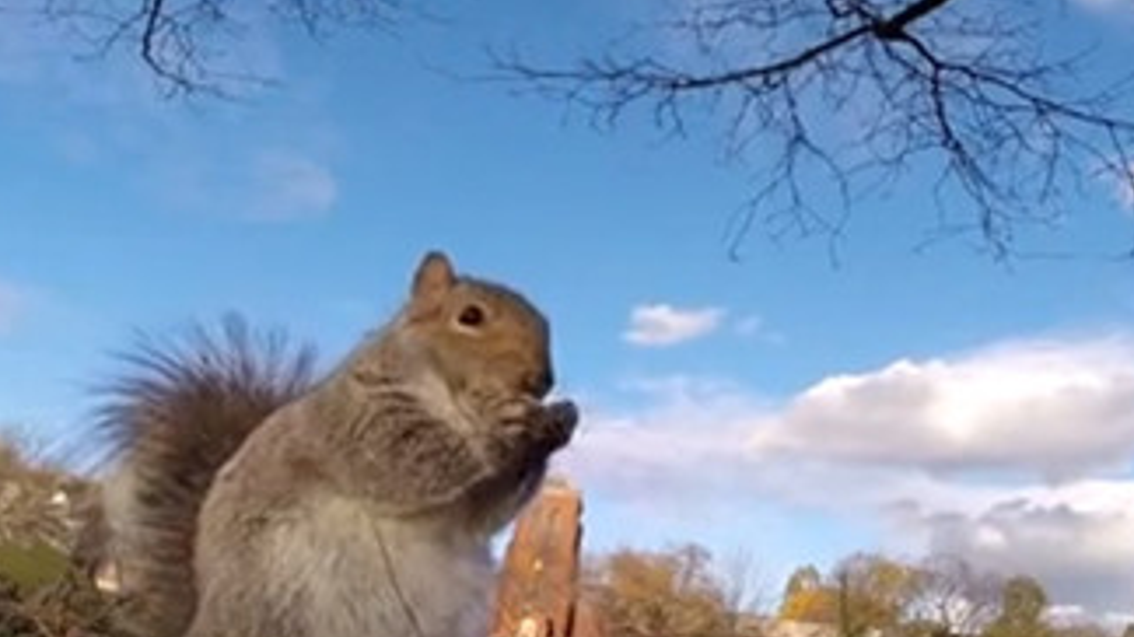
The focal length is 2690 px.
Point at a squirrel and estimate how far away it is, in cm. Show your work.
Pixel: (334, 484)
Endpoints: (117, 565), (565, 400)
Span in pixels = sqrt((565 - 117)^2 + (565 - 400)^2) = 477 px
Real span: about 25.5 cm
Distance = focal length * real span / span in pixels = 2690 * 25.5 / 477 = 143.8 cm
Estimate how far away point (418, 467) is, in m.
1.418
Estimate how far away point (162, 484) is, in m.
1.602
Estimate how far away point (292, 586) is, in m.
1.365
